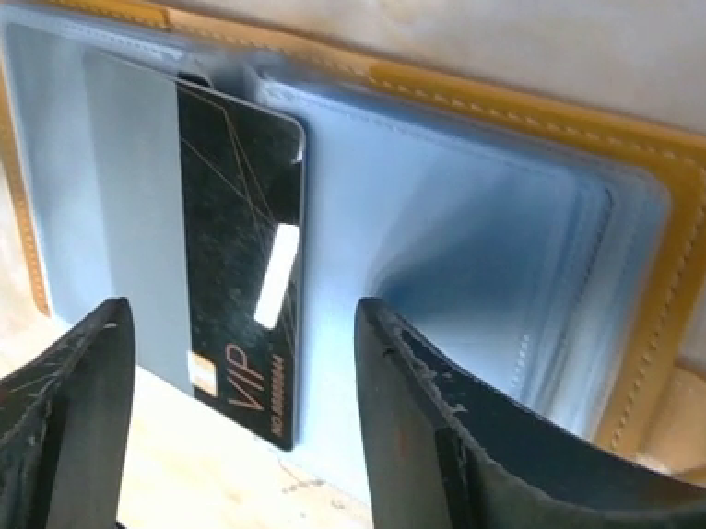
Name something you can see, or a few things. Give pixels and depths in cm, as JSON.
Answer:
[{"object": "black credit card", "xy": [244, 253], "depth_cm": 15.9}]

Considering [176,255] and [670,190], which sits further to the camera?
[176,255]

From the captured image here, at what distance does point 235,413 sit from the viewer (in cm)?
19.0

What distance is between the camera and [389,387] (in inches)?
4.44

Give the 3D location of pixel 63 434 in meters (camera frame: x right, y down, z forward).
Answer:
(-0.033, 0.019, 0.089)

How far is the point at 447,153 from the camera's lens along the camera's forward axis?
12.8 centimetres

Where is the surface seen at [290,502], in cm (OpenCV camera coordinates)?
(-1.8, 6.5, 22.3)

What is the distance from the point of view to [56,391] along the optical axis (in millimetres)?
93

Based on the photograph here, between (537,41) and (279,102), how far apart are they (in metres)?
0.043

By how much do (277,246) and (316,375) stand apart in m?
0.031

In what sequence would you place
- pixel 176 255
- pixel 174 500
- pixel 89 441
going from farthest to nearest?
pixel 174 500 > pixel 176 255 > pixel 89 441

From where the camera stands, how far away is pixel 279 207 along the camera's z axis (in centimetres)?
14.7

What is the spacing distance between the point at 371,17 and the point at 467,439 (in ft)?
0.251

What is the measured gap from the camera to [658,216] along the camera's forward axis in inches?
4.79

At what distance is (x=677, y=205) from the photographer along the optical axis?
0.401 feet

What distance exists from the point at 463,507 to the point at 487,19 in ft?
0.256

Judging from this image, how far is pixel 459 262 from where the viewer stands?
137mm

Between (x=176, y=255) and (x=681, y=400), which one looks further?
(x=176, y=255)
